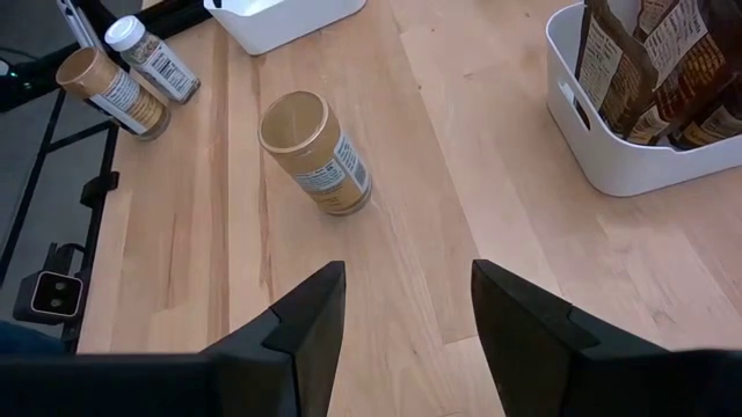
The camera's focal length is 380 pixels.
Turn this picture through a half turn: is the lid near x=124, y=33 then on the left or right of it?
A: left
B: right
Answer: B
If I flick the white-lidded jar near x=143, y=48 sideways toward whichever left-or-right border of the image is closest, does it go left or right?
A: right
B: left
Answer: B
